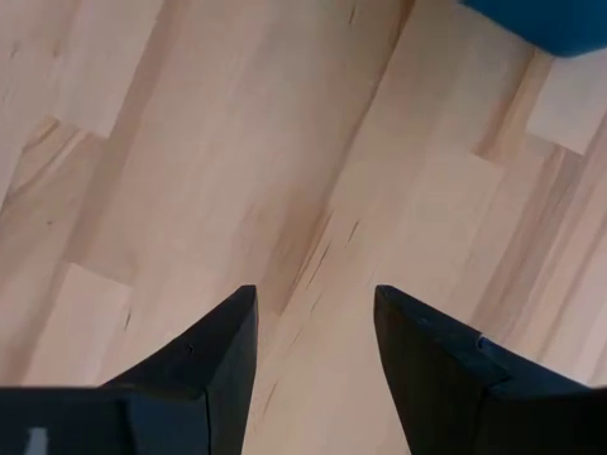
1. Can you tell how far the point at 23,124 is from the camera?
about 0.243m
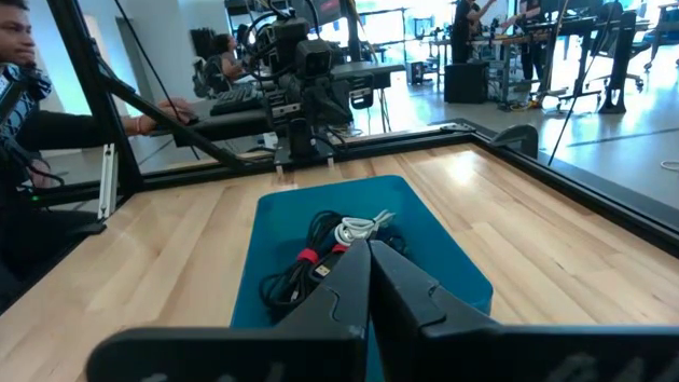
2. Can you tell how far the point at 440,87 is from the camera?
about 5.271m
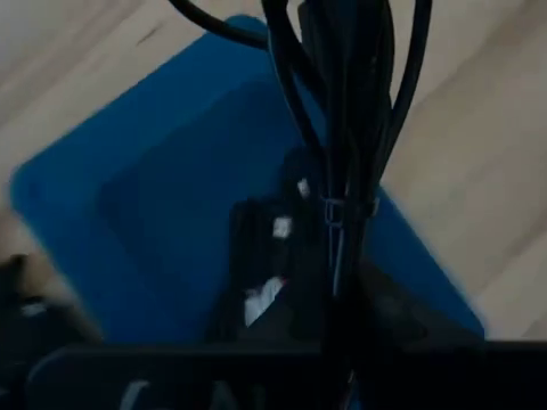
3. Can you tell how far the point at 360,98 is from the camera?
about 0.083m
